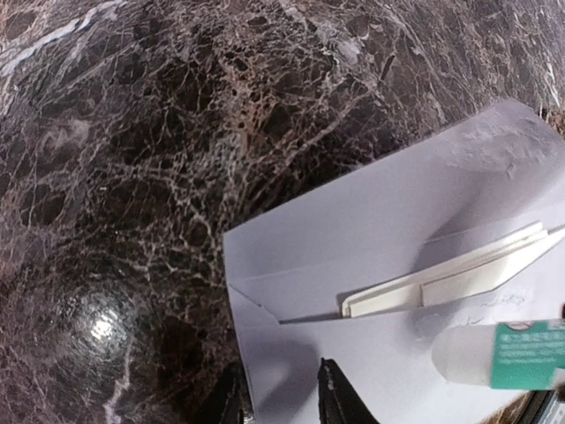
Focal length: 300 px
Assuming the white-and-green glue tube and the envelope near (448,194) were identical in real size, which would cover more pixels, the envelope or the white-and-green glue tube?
the white-and-green glue tube
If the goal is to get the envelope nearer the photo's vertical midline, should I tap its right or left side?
right
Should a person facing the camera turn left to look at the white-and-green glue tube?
yes
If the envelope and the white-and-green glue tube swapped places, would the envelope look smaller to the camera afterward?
no
